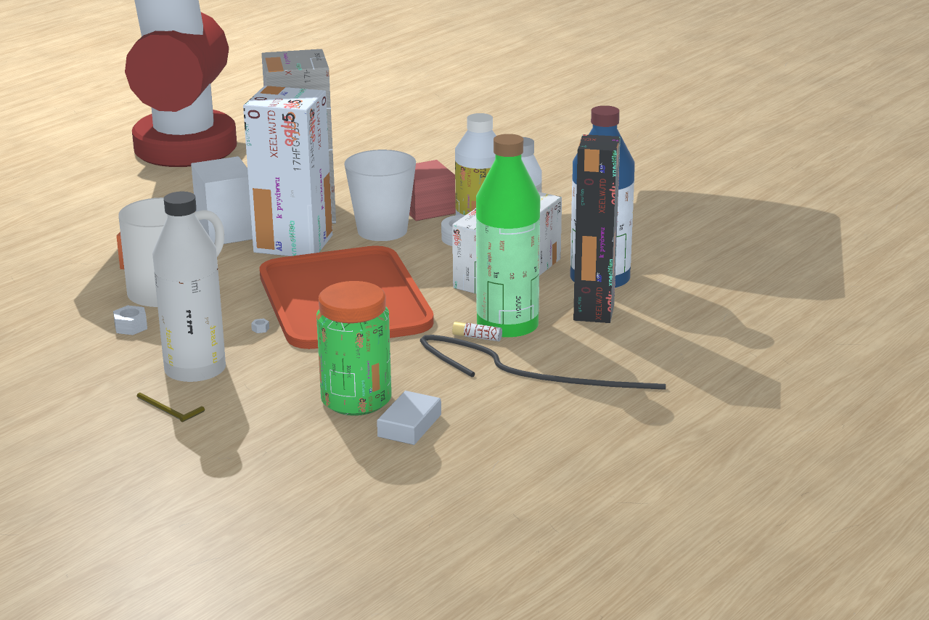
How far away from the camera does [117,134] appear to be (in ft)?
7.409

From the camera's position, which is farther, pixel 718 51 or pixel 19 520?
pixel 718 51

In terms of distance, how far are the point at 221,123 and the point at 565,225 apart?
51.0 cm

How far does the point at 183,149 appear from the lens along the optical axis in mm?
2138

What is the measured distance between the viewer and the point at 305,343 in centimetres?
170.5

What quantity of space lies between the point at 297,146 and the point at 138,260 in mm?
218

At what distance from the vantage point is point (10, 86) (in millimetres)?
2436

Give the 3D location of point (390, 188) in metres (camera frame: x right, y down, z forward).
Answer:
(-0.084, -0.138, 1.904)

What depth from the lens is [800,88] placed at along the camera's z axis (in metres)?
2.404

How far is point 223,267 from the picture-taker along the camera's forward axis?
6.175 ft

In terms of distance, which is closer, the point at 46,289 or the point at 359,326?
the point at 359,326

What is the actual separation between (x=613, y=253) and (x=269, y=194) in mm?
408

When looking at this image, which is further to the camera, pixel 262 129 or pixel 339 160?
pixel 339 160

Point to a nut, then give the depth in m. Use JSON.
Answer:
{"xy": [130, 320], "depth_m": 1.730}

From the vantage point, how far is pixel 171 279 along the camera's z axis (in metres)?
1.599

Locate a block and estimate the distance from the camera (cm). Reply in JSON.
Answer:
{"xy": [408, 417], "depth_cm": 154.3}

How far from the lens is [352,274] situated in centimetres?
185.7

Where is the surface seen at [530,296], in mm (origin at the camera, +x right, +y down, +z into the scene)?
(67, -14, 1715)

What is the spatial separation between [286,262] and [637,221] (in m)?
0.423
